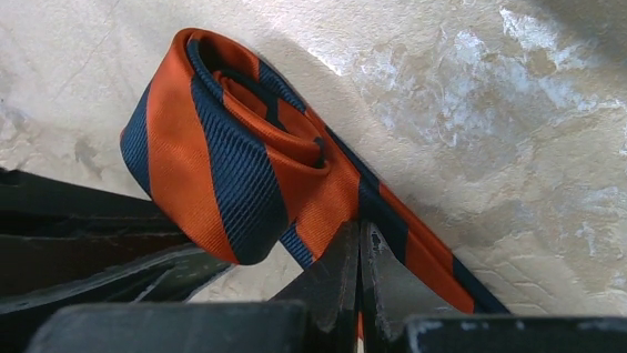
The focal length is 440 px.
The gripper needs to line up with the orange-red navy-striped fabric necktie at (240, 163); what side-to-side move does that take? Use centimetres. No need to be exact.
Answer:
3 centimetres to the left
